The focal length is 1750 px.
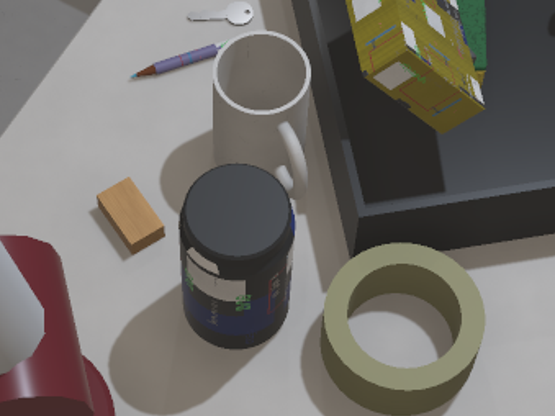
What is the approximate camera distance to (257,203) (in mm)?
1094

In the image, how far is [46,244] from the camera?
40.86 inches

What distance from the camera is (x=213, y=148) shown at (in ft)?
4.14

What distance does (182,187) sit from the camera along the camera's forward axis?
1.26 metres

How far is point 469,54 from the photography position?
122.2 centimetres
